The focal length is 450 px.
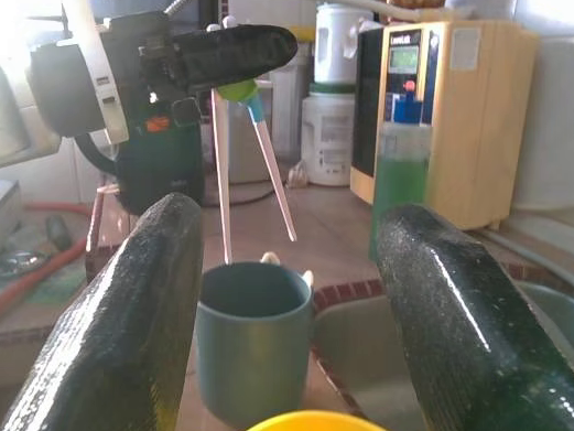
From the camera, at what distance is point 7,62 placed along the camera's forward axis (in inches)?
7.91

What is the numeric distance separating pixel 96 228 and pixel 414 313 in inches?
25.22

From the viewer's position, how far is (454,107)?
1.811 ft

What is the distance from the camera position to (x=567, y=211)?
0.597 meters

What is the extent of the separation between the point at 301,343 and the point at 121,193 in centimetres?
49.8

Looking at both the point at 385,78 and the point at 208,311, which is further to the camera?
the point at 385,78

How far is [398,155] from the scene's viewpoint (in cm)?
50.8

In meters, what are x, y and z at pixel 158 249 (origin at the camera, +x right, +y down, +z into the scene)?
(-0.021, 0.006, 0.072)

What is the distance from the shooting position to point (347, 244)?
2.016 feet

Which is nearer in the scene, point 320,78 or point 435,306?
point 435,306

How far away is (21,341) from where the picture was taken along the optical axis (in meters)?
0.559

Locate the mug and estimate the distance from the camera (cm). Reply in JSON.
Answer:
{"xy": [253, 342], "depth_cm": 27.6}

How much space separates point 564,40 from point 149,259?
2.202 ft

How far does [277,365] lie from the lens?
0.940ft

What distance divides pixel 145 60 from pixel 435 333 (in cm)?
19.8

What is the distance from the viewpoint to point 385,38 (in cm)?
63.1

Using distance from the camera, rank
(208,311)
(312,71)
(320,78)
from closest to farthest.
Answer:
(208,311) < (320,78) < (312,71)

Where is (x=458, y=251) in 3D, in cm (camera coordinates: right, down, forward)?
(2.8, 0.6, 7.3)
